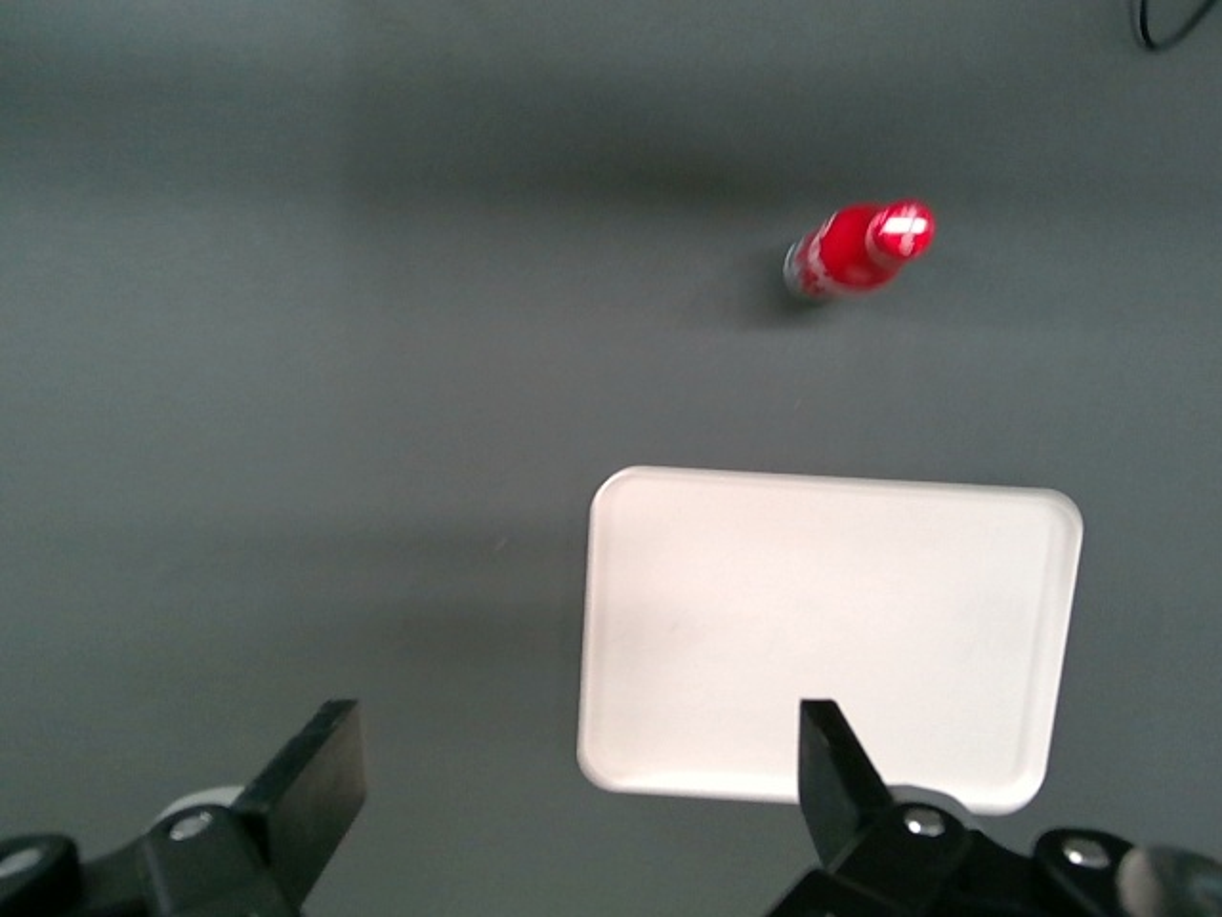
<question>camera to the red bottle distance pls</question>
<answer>Around 15.6 in</answer>
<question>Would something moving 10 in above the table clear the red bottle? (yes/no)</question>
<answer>Yes</answer>
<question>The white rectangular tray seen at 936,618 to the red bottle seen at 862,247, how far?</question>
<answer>Around 12.9 in</answer>
